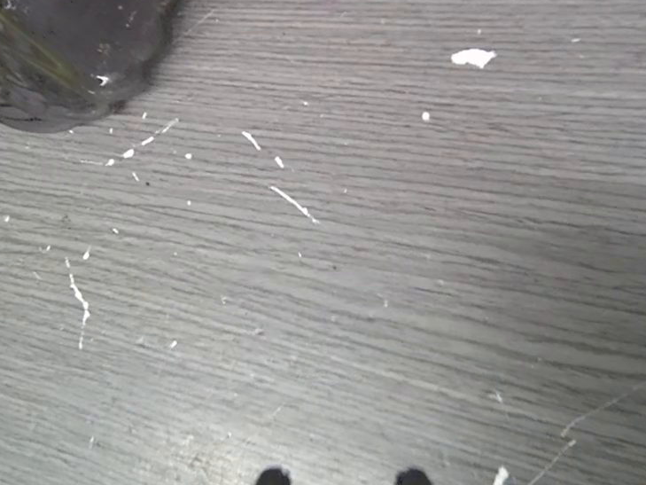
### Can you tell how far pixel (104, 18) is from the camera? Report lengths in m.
It's roughly 0.20m from the lens.

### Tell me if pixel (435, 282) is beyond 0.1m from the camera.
Yep.

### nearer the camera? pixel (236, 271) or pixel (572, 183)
Pixel (572, 183), I think.

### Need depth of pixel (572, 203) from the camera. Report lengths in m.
0.17m, roughly.

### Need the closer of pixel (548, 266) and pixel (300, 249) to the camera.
Pixel (548, 266) sits closer.

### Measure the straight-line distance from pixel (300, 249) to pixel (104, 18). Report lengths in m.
About 0.10m.

